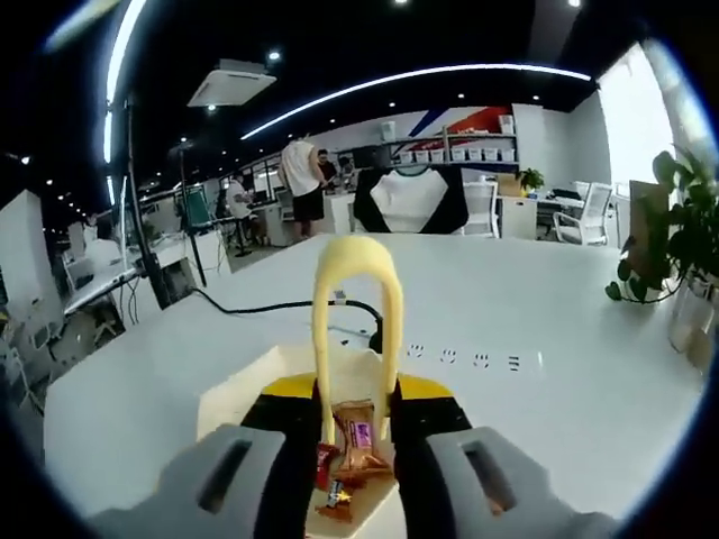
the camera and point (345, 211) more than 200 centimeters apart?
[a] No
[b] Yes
b
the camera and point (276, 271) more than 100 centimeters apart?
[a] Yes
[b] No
b
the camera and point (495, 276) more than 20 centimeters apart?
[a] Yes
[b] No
a
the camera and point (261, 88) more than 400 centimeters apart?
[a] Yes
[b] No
b
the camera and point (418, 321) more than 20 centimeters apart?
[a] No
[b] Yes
b
